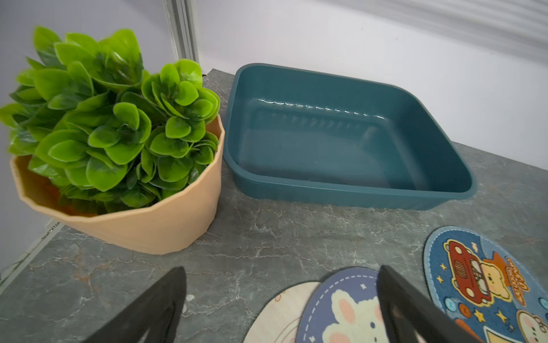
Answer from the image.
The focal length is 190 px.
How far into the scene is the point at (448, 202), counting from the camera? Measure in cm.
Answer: 33.1cm
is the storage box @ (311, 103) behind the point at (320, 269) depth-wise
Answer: Yes
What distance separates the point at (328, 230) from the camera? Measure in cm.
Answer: 26.6cm
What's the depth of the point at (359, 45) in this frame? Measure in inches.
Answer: 14.2in
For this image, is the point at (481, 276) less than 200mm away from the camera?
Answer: No
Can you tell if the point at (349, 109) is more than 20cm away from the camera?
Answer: Yes
